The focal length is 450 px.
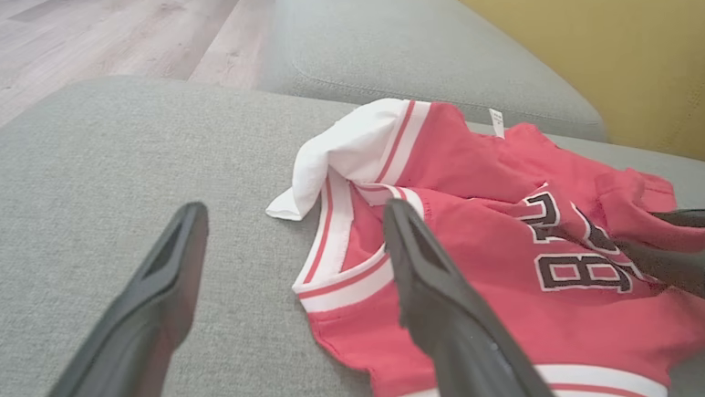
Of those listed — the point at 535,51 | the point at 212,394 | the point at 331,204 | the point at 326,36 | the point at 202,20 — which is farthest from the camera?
the point at 202,20

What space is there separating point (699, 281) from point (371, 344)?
187 millimetres

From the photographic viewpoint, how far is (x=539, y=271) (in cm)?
28.7

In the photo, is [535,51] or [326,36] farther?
[535,51]

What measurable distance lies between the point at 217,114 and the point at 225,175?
106mm

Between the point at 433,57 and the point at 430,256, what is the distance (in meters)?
0.697

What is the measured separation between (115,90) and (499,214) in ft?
1.234

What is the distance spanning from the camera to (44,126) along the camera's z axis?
34.5 centimetres

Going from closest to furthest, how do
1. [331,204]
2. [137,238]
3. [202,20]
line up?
[137,238]
[331,204]
[202,20]

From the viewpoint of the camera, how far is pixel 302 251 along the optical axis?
280 millimetres

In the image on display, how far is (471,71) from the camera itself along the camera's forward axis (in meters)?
0.724

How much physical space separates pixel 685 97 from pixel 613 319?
566 mm

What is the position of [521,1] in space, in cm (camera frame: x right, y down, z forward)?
(41.5, -48.7, 111.3)

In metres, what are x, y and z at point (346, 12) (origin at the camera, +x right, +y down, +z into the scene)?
(-0.013, -0.368, 0.856)

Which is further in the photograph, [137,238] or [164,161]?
[164,161]

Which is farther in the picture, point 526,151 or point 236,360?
point 526,151

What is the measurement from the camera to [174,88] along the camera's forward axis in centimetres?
44.5

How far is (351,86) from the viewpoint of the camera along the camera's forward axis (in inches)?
25.35

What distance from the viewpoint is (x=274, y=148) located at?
0.366m

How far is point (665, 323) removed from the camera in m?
0.275

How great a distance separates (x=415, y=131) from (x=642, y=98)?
61.0 centimetres

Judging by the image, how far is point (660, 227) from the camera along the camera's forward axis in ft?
0.988

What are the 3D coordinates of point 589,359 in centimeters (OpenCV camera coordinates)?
(11.6, 7.9, 24.6)
